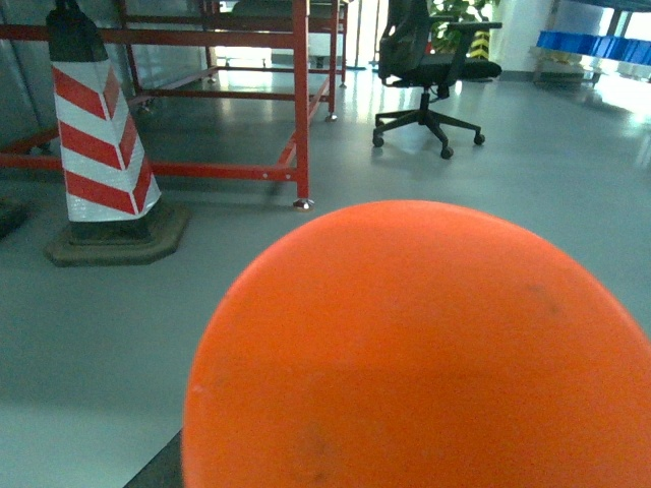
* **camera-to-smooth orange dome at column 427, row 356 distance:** 7 centimeters.
